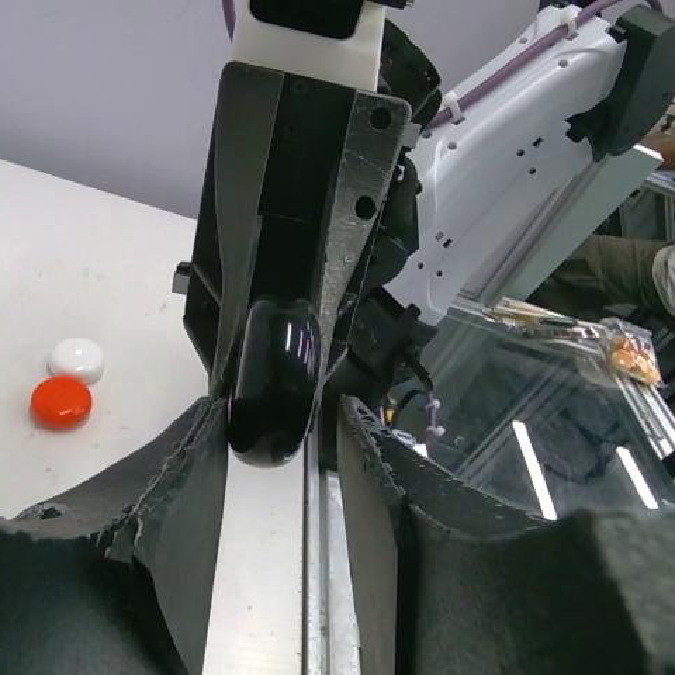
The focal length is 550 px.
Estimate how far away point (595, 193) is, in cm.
72.2
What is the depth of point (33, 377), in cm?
49.0
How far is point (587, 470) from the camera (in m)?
0.66
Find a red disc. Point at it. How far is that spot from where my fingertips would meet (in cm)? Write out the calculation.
Where the fingertips would meet: at (280, 409), depth: about 14.9 cm
Red disc: at (62, 400), depth: about 46.2 cm
Ahead = object depth - fingertip depth = 46.2 - 14.9 = 31.3 cm
Right of the fingertips: about -18.3 cm
Down from the fingertips: about 3.0 cm
Straight-line distance = sqrt(ahead^2 + right^2 + down^2) = sqrt(31.3^2 + (-18.3)^2 + 3.0^2) = 36.4 cm
